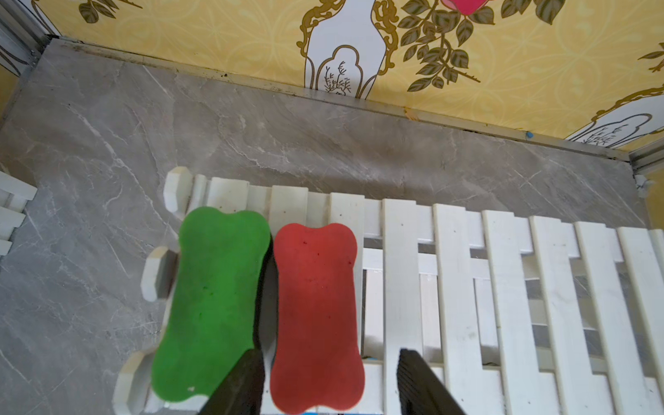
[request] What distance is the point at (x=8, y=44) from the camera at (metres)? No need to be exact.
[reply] Seen from the camera, the point at (x=8, y=44) lies at a depth of 0.44 meters.
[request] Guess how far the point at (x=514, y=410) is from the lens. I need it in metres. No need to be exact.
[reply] The point at (x=514, y=410) lies at roughly 0.14 meters from the camera.
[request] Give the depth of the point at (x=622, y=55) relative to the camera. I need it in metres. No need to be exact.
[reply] By my estimate, the point at (x=622, y=55) is 0.42 meters from the camera.
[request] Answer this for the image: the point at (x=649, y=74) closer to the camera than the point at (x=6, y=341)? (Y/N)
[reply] N
